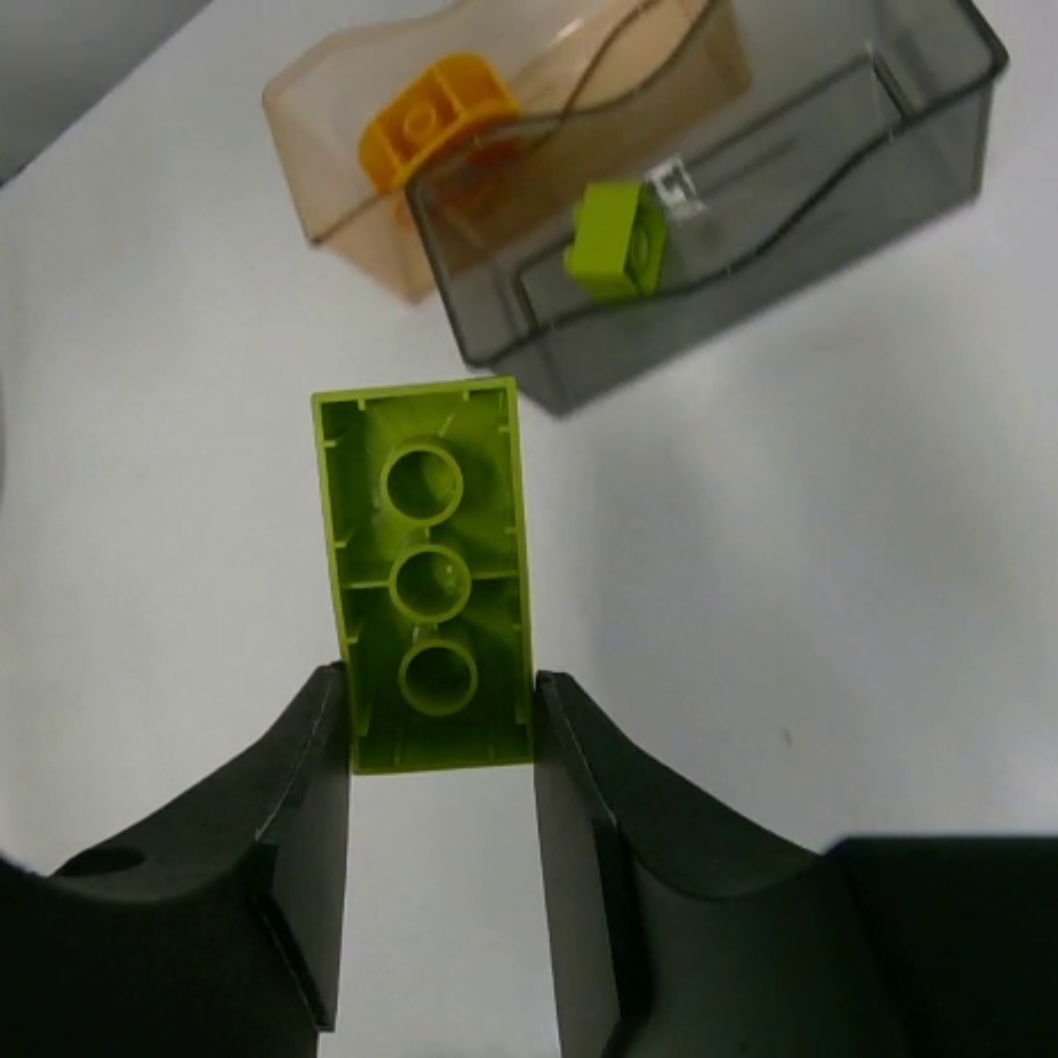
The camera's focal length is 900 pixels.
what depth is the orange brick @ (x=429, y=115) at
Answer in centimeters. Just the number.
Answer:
33.2
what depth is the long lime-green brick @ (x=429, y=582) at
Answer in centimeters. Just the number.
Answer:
14.8
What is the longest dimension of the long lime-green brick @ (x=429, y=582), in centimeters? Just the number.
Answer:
6.3
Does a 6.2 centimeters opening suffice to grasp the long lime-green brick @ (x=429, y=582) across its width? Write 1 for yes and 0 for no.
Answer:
1
